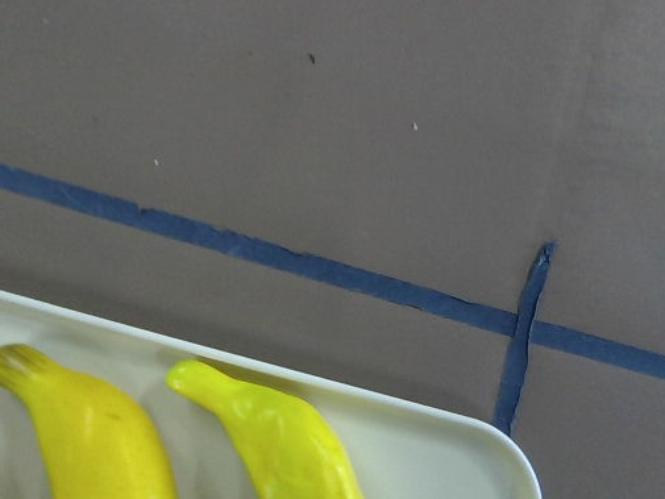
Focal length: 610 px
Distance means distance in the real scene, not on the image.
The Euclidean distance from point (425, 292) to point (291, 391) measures 0.07 m.
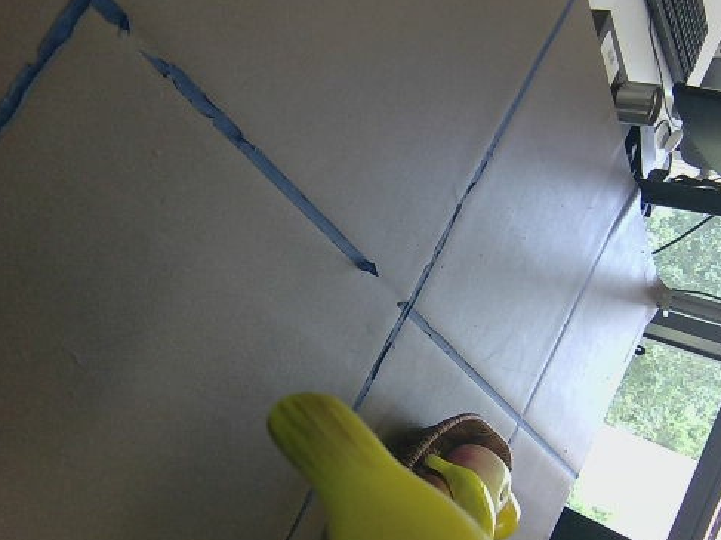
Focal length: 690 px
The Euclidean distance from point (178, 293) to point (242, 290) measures 0.05 m.
